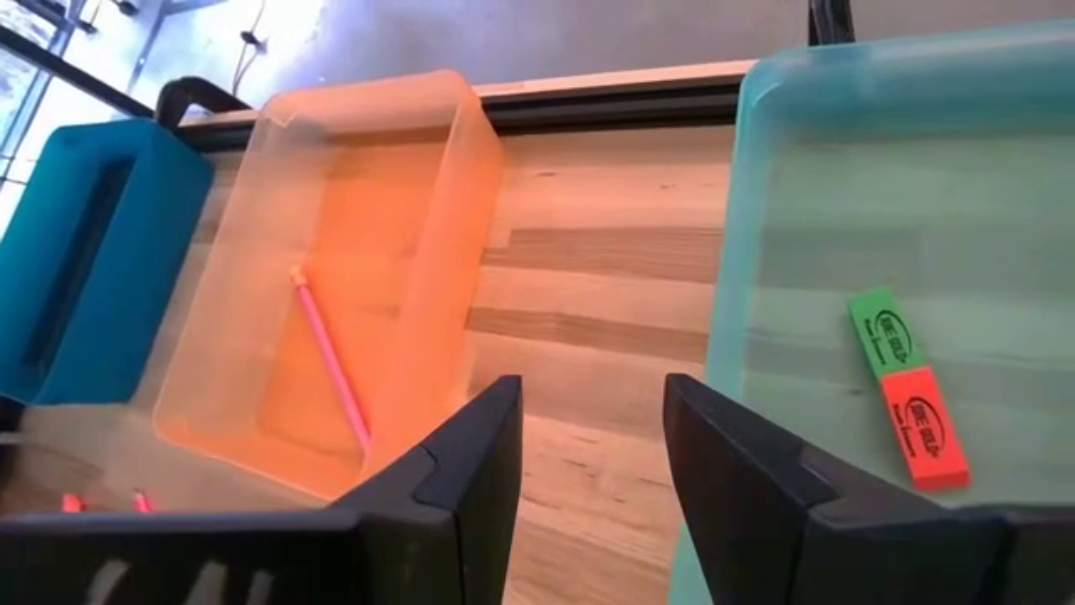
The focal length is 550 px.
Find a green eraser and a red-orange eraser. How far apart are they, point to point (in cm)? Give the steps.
Green eraser: pixel (886, 338), depth ≈ 24.6 cm
Red-orange eraser: pixel (924, 431), depth ≈ 23.0 cm
Difference across the image ≈ 3.9 cm
Depth difference = 24.6 - 23.0 = 1.6 cm
Distance = √(difference across the image² + depth difference²) = √(3.9² + 1.6²) = 4.2 cm
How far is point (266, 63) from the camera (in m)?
2.28
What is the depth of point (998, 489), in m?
0.22
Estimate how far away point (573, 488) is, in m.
0.29
